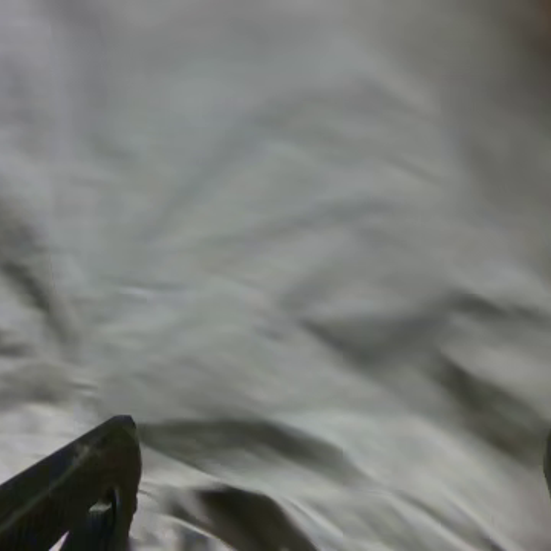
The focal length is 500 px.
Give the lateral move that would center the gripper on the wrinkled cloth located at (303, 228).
1.7 centimetres left, more or less.

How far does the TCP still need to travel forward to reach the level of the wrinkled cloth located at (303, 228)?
Roughly 14.7 centimetres ahead of the tips.

